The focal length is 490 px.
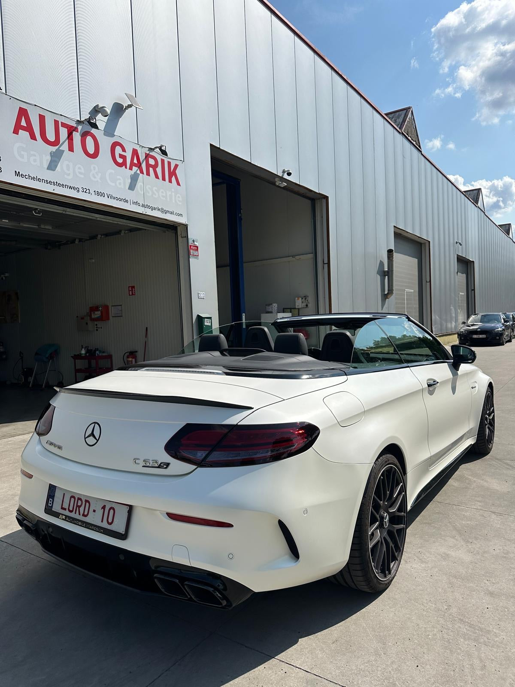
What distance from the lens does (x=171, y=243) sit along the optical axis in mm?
8883

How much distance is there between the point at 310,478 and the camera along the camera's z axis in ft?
6.27

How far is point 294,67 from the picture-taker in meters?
10.3

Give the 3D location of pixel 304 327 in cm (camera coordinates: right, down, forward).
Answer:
(34, -12, 363)

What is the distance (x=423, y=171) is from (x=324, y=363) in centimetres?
1861

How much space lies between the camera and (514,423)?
5.95m

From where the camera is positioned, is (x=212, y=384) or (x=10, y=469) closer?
(x=212, y=384)

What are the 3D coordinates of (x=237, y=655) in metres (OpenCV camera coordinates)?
(-0.08, 1.24, 1.96)

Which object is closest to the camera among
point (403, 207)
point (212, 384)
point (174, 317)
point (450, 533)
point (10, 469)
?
point (212, 384)

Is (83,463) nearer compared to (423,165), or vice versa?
(83,463)

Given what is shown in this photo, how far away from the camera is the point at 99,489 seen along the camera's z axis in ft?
6.50

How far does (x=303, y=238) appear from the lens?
1272 cm

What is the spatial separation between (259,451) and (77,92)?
5762 millimetres

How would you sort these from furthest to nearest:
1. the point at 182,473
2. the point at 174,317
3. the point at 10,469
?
1. the point at 174,317
2. the point at 10,469
3. the point at 182,473

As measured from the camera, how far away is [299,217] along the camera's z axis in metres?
12.6

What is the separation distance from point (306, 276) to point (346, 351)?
10.2m

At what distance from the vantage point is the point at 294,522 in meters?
1.84

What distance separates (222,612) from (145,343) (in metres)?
7.97

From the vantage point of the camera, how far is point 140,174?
6746 millimetres

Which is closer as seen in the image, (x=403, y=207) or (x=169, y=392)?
(x=169, y=392)

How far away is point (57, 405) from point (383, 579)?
1.79 metres

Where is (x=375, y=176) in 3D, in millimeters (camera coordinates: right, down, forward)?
(3443, -4886, 14383)

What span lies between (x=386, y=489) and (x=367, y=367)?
0.67 meters
